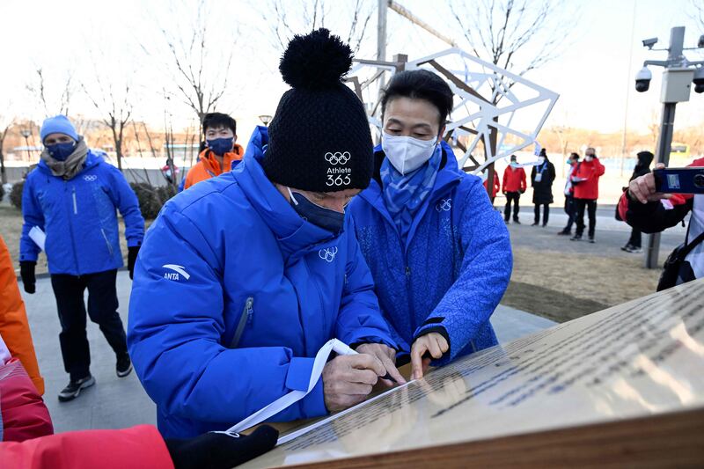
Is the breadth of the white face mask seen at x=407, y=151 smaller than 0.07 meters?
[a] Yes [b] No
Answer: b
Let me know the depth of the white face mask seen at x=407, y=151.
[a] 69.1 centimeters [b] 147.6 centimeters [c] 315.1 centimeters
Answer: b
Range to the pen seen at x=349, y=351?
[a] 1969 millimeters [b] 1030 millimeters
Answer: b
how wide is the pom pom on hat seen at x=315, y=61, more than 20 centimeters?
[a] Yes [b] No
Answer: b
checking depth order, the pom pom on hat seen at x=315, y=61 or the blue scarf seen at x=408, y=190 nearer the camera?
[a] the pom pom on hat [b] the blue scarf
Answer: a
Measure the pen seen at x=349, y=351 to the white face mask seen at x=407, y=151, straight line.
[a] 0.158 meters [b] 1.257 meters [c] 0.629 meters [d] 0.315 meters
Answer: c
